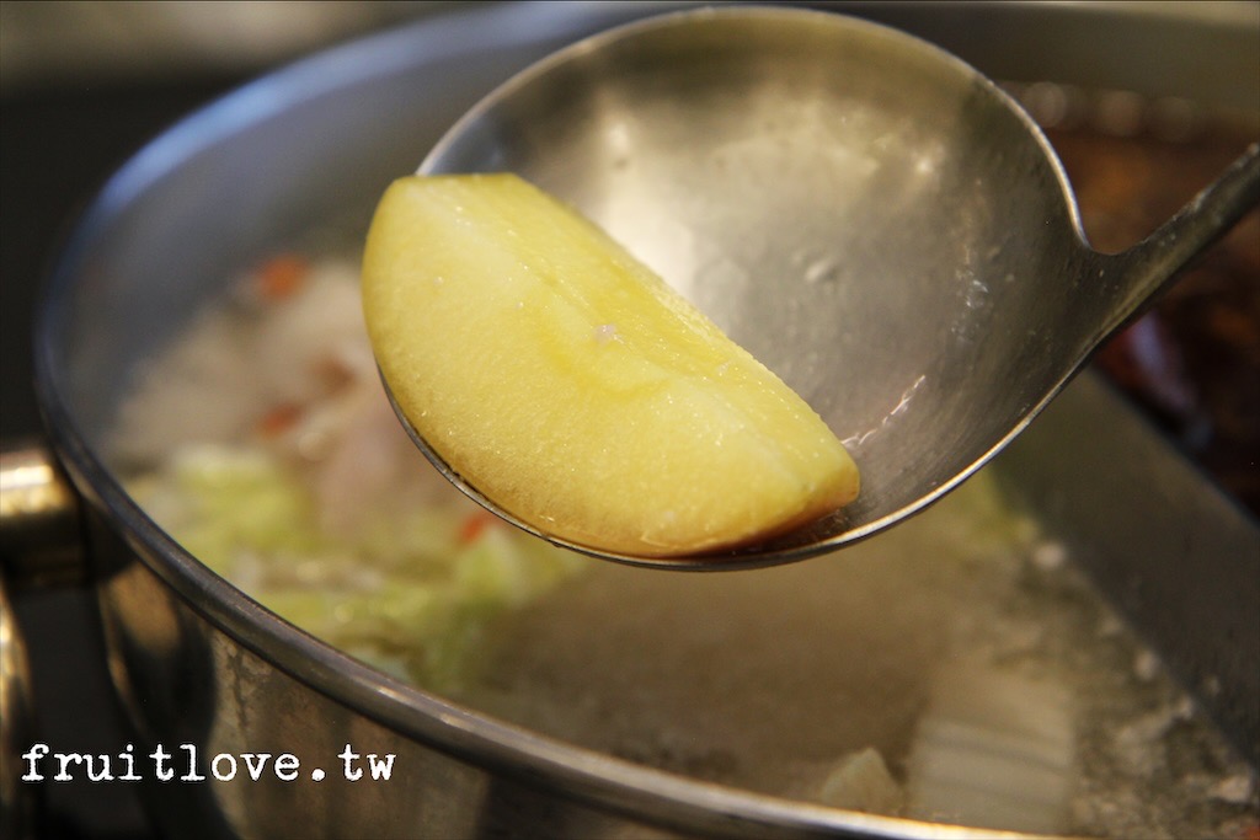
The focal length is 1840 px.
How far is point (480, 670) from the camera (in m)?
0.268
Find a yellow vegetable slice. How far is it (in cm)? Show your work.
Location: (582, 378)
Edge pixels: (370, 234), (805, 522)
Apparent size = √((805 - 370)² + (522 - 234)²) = 522 px
True size ≈ 6.2 cm
Distance from the camera = focal length × true size / apparent size = 1840 × 6.2 / 522 = 21.9 cm
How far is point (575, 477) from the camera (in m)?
0.214
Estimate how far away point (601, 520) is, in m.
0.213
